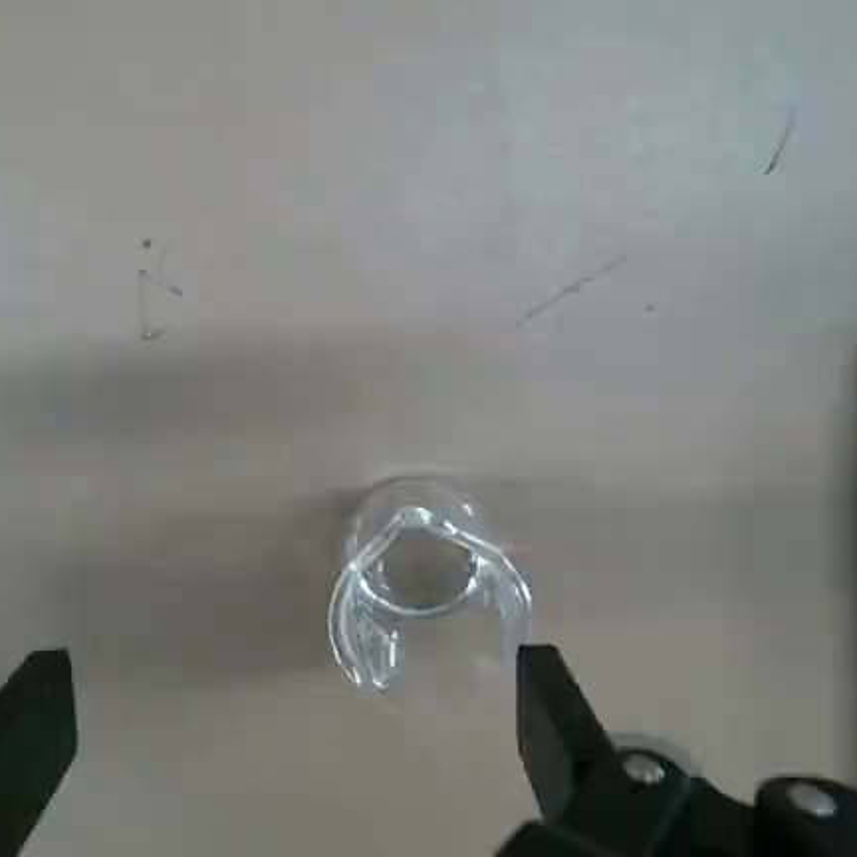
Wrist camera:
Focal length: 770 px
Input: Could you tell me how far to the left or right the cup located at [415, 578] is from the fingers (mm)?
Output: My estimate is 32 mm right.
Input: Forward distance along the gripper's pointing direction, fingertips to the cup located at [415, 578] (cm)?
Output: Close to 9.4 cm.
